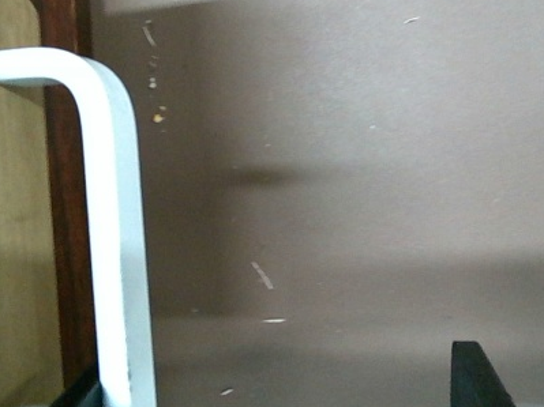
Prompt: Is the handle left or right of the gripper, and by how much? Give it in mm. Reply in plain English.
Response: 41 millimetres left, roughly.

